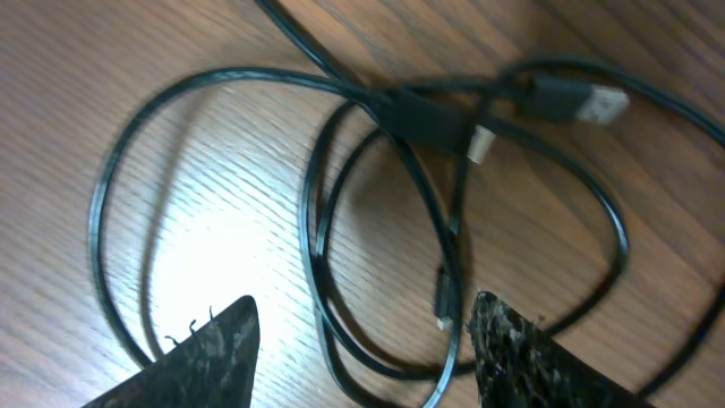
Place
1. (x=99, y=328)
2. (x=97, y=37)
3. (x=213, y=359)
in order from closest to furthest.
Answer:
(x=213, y=359)
(x=97, y=37)
(x=99, y=328)

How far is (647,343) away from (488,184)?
0.10 meters

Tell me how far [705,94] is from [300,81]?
0.15 m

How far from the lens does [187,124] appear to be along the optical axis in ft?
0.46

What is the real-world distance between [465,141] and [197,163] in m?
0.10

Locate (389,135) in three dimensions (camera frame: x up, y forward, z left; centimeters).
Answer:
(2.5, 13.8, -1.1)

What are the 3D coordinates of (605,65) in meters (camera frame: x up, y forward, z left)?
(0.049, 0.131, -0.089)

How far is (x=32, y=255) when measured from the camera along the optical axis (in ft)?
0.50

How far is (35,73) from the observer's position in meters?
0.14

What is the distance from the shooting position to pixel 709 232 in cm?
14.3

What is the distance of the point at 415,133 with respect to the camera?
134 mm

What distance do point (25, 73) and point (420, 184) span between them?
6.13 inches

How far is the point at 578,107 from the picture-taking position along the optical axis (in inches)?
5.18

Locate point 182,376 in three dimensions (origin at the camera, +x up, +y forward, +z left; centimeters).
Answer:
(-3.1, 6.4, 3.1)

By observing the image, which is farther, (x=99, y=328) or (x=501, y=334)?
(x=99, y=328)

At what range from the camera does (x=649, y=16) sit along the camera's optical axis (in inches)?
5.09

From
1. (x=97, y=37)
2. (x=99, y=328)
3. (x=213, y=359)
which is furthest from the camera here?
(x=99, y=328)

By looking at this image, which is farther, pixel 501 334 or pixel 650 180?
pixel 650 180

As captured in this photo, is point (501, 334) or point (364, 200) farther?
point (364, 200)

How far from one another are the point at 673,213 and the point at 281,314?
0.530 ft

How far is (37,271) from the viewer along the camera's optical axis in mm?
153

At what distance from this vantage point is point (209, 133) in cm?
14.1

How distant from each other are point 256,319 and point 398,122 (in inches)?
3.18
